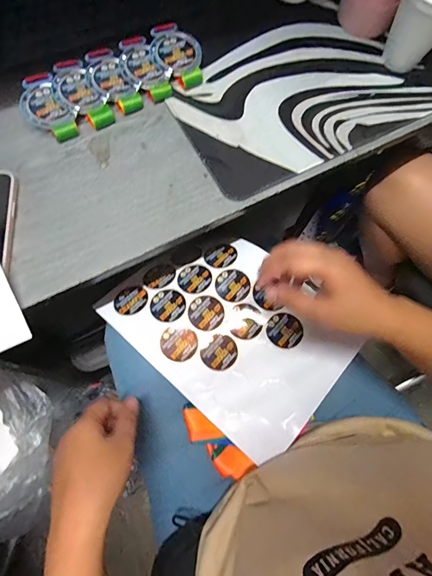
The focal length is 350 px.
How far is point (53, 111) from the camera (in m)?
0.398
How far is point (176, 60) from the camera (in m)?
0.428
